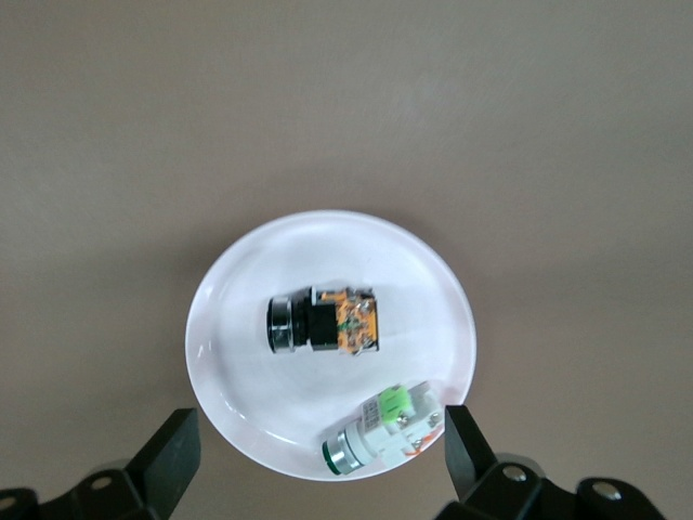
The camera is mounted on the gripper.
axial distance tip to the switch near <323, 323>: 9 cm
